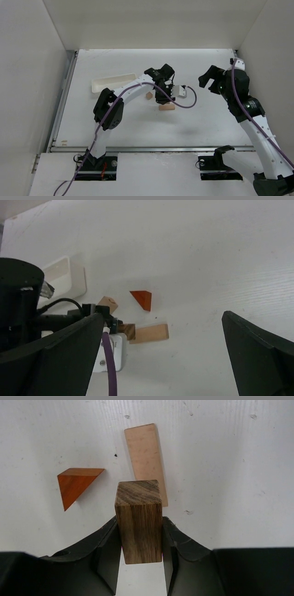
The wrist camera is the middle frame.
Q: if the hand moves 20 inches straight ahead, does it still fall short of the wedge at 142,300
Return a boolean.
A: false
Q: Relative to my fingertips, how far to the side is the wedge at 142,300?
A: Looks like 0.052 meters to the left.
